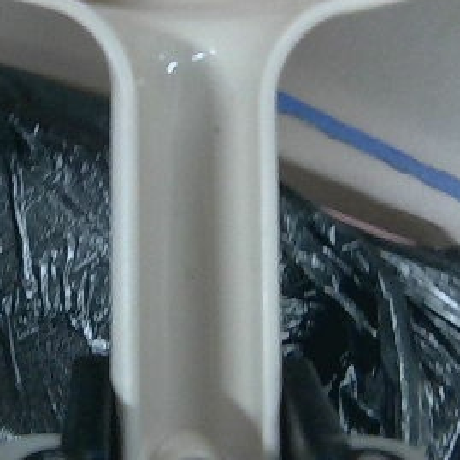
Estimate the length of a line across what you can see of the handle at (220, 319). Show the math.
True size ≈ 2.8 cm
Edge pixels: (114, 320), (278, 319)
Size in the image = √((278 − 114)² + (320 − 319)²) = 164 px
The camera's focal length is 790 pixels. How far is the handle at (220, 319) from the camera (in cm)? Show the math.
Depth = focal length × true size / size in the image = 790 × 2.8 / 164 = 13.5 cm
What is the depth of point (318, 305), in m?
0.319
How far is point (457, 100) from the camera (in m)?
0.371
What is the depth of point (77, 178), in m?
0.337
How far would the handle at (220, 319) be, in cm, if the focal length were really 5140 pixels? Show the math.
Depth = focal length × true size / size in the image = 5140 × 2.8 / 164 = 87.8 cm
